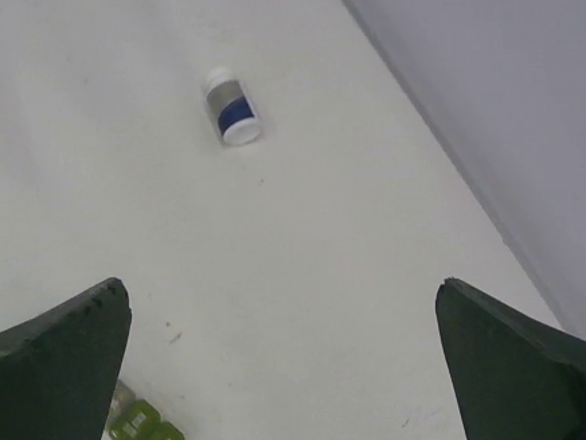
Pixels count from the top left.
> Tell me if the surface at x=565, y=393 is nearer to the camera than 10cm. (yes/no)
yes
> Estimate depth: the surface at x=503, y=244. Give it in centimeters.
72cm
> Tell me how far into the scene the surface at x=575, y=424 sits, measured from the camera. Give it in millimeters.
78mm
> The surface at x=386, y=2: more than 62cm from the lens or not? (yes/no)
yes
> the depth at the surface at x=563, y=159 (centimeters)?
65cm
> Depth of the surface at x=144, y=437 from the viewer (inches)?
18in
